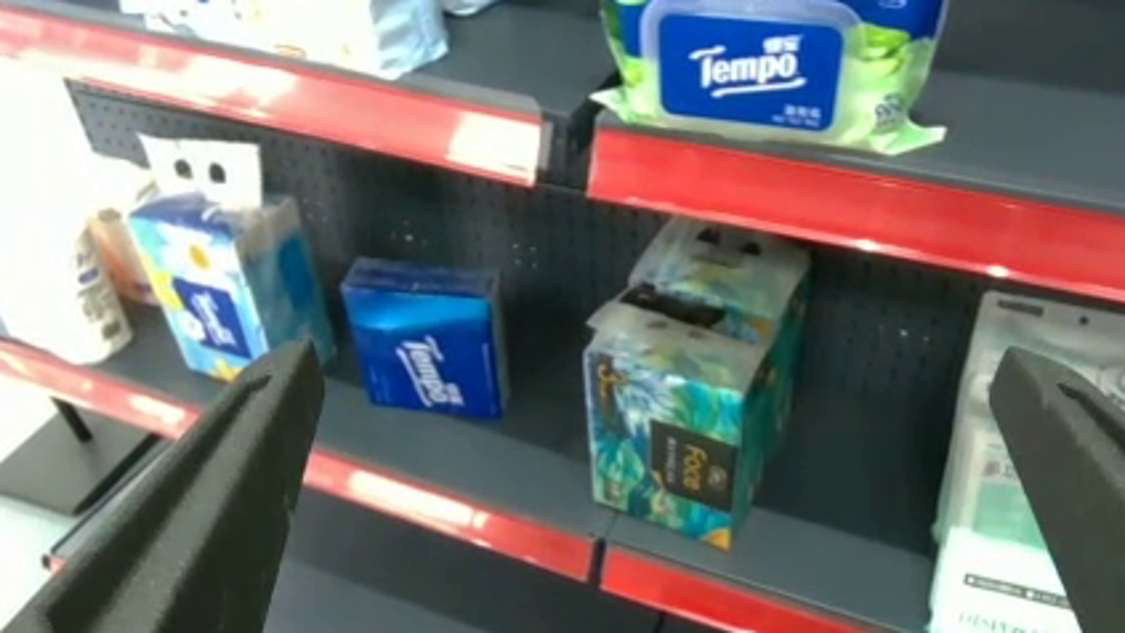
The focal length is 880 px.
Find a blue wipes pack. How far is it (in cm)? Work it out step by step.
Position in the image: (772, 43)
Endpoints: (607, 34), (934, 41)
Span in the image = sqrt((934 - 607)^2 + (41 - 34)^2) = 327 px
True span: about 16.7 cm
Depth = focal length * true span / span in the image = 880 * 16.7 / 327 = 44.9 cm
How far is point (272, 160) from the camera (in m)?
1.010
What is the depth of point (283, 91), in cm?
56.2
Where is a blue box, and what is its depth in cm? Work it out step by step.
Position in the image: (424, 309)
Endpoints: (352, 330), (503, 346)
Span in the image = sqrt((503 - 352)^2 + (346 - 330)^2) = 152 px
True span: about 14.4 cm
Depth = focal length * true span / span in the image = 880 * 14.4 / 152 = 83.4 cm
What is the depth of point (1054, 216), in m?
0.432
